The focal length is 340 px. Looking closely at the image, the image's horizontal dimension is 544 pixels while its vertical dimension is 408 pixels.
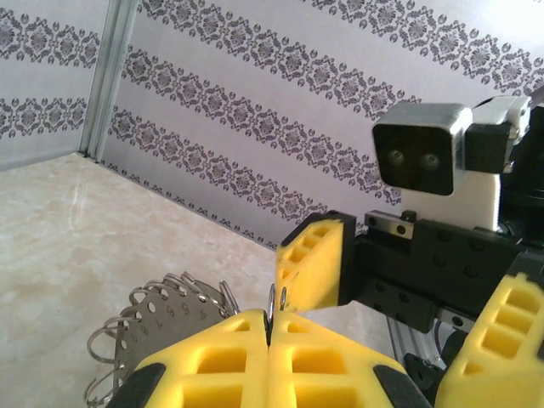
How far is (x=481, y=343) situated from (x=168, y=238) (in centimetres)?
50.9

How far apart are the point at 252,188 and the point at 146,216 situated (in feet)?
0.778

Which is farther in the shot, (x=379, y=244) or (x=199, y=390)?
(x=379, y=244)

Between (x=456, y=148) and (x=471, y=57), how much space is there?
0.567 metres

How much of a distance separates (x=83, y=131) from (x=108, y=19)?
23.8 cm

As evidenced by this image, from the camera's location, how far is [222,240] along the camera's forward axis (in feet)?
2.060

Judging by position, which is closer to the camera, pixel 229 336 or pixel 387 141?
pixel 229 336

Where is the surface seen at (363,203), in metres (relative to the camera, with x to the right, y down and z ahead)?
(0.202, -0.007, 0.698)

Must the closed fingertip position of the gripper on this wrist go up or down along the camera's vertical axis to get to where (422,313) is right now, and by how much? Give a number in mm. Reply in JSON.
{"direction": "down", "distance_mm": 27}

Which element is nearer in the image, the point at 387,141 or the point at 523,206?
the point at 387,141

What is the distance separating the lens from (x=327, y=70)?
2.074 ft

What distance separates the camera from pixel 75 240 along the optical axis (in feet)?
1.533

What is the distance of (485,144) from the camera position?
0.474 ft

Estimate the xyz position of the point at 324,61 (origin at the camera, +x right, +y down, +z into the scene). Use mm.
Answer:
(109, -274, 628)

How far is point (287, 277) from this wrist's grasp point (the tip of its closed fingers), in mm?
84

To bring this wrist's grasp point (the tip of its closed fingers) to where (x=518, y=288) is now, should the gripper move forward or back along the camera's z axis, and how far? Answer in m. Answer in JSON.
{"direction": "forward", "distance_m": 0.039}

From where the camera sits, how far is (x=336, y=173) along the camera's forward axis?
0.691 m

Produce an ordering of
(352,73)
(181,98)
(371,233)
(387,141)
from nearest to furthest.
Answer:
(387,141) → (371,233) → (352,73) → (181,98)

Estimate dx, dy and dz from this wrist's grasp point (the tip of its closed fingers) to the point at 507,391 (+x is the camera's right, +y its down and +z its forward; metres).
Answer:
(0.077, 0.025, 0.013)

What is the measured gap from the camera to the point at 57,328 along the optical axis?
34.4cm

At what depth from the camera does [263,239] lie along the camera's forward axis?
2.525ft

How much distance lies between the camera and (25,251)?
1.363 feet

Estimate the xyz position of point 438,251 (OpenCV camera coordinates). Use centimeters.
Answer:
(9.3, 2.4, 18.1)

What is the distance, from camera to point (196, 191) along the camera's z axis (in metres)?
0.767

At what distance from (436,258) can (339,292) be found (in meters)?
0.062

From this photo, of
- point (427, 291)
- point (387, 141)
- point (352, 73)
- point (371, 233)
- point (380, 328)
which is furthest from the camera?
point (352, 73)

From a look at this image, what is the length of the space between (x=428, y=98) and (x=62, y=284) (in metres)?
0.654
